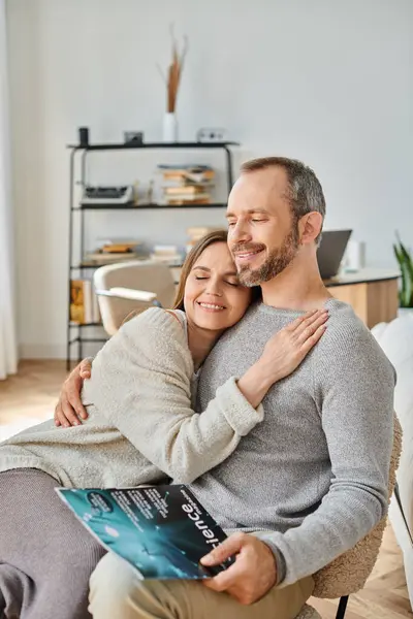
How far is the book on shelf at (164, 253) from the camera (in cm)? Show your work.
Edges: (153, 249), (182, 258)
Actual span ≈ 20.0 cm
Span in pixels = √((182 - 153)² + (258 - 249)²) = 30 px
Focal length ≈ 940 px
Depth = focal length × actual span / span in pixels = 940 × 20.0 / 30 = 626.7 cm
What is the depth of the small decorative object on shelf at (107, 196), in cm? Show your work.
Edges: (82, 196), (133, 194)
Actual span ≈ 33.2 cm
Span in pixels = √((133 - 82)² + (196 - 194)²) = 51 px
Depth = focal length × actual span / span in pixels = 940 × 33.2 / 51 = 611.9 cm
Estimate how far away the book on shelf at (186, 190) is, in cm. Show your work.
Edges: (165, 191), (206, 189)
Actual span ≈ 26.9 cm
Span in pixels = √((206 - 165)² + (191 - 189)²) = 41 px
Depth = focal length × actual span / span in pixels = 940 × 26.9 / 41 = 616.7 cm
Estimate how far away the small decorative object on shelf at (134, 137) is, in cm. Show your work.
Edges: (123, 138), (143, 138)
Actual span ≈ 12.7 cm
Span in pixels = 143 - 123 = 20 px
Depth = focal length × actual span / span in pixels = 940 × 12.7 / 20 = 596.9 cm
